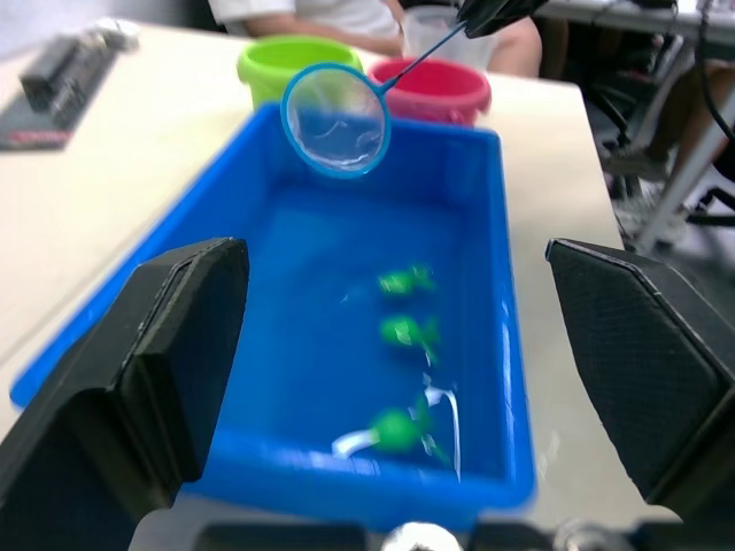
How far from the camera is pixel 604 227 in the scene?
0.39m

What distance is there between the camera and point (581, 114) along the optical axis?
564mm

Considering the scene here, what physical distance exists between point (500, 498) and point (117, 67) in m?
0.67

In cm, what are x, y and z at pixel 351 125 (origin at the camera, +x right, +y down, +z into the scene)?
(-0.7, -9.4, 28.0)

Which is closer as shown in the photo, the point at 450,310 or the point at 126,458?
the point at 126,458

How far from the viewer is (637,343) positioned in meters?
0.07

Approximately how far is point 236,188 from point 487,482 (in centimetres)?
23.0

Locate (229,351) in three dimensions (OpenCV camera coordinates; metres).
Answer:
(-0.025, 0.014, 0.083)

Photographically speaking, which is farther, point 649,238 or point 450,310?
point 649,238

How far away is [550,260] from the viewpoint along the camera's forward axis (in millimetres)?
99

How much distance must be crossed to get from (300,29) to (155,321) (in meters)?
0.89

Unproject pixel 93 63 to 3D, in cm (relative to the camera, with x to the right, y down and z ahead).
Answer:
(-34.7, -27.3, 57.0)

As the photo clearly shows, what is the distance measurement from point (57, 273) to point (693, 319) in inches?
13.98

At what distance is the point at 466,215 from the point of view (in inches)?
13.38

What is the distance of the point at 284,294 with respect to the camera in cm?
28.4

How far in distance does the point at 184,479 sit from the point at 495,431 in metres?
0.13

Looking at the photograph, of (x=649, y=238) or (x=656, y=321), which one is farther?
(x=649, y=238)

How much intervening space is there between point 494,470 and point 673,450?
0.376 feet

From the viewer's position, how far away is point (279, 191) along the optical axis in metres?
0.36

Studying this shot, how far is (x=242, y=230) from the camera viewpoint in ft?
1.03

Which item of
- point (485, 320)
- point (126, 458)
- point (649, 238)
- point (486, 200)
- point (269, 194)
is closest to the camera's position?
point (126, 458)

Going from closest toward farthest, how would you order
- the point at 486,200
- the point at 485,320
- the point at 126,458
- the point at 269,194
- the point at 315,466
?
1. the point at 126,458
2. the point at 315,466
3. the point at 485,320
4. the point at 486,200
5. the point at 269,194

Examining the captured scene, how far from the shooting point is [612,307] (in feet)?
0.24
